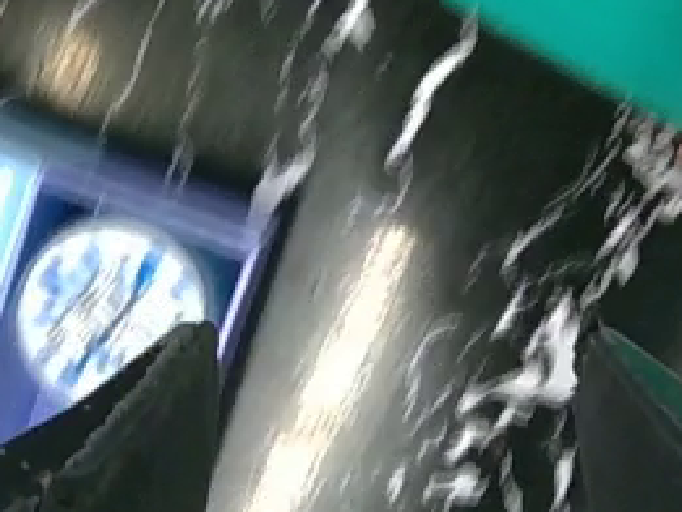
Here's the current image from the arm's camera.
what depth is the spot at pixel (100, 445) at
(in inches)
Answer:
About 3.9 inches.
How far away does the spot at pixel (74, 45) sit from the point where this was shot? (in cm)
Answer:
39.6 centimetres from the camera.
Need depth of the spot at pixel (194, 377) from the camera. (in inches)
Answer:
5.2 inches.
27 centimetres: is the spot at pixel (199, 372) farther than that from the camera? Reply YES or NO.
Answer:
NO
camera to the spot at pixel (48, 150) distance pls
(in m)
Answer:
0.371 metres, roughly.
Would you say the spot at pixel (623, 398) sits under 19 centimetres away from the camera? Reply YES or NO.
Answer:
YES
